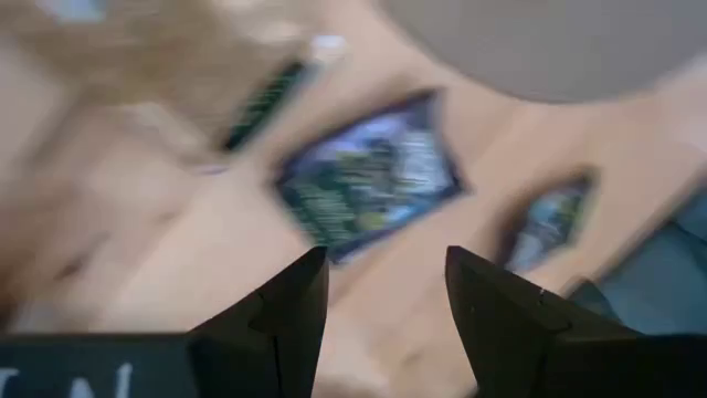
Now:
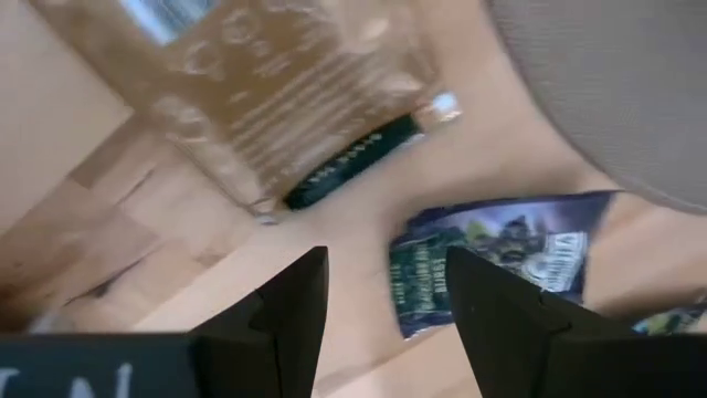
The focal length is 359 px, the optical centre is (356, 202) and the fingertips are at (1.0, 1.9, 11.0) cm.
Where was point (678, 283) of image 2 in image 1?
[565, 165]
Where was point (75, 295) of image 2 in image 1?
[54, 274]
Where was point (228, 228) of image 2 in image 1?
[177, 183]
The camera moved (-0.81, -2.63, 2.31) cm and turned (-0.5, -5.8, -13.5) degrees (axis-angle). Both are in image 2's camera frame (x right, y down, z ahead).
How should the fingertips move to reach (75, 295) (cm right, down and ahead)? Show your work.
Same point in image 1: (54, 274)
Lens distortion: small
Without the rotation = (54, 274) rotated by (0.5, 5.8, 13.5) degrees = (104, 203)
Shift in y = 203 − 295 = -92 px
Pixels from centre = 203 − 202 = 1 px
Depth = (focal length × move down − pixels from centre × move ahead) ÷ shift = (359 × (-2.63) − 1 × 2.31) ÷ (-92) = (-944.17 − 2.31) ÷ (-92) = -946.48 ÷ (-92) = 10.3 cm
Right of the camera = (x − centre x) × depth ÷ focal length = (75 − 356) × 10.3 ÷ 359 = -8.1 cm
Down from the camera = (y − centre y) × depth ÷ focal length = (295 − 202) × 10.3 ÷ 359 = 2.7 cm
From the fingertips = (right, down, depth) − fingertips = (-8.1, 2.7, 10.3) − (1.0, 1.9, 11.0) = (-9.1, 0.8, -0.7) cm
Would the fingertips close on that exact spot? no
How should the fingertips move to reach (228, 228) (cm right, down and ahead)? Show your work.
Same point in image 1: (177, 183)
Lens distortion: small
Without the rotation = (177, 183) rotated by (0.5, 5.8, 13.5) degrees = (229, 145)
Shift in y = 145 − 228 = -83 px
Pixels from centre = 145 − 202 = -57 px
Depth = (focal length × move down − pixels from centre × move ahead) ÷ shift = (359 × (-2.63) − (-57) × 2.31) ÷ (-83) = (-944.17 − (-131.67)) ÷ (-83) = -812.5 ÷ (-83) = 9.8 cm
Right of the camera = (x − centre x) × depth ÷ focal length = (228 − 356) × 9.8 ÷ 359 = -3.5 cm
Down from the camera = (y − centre y) × depth ÷ focal length = (228 − 202) × 9.8 ÷ 359 = 0.7 cm
From the fingertips = (right, down, depth) − fingertips = (-3.5, 0.7, 9.8) − (1.0, 1.9, 11.0) = (-4.5, -1.2, -1.2) cm
Would the fingertips close on that exact spot? maybe
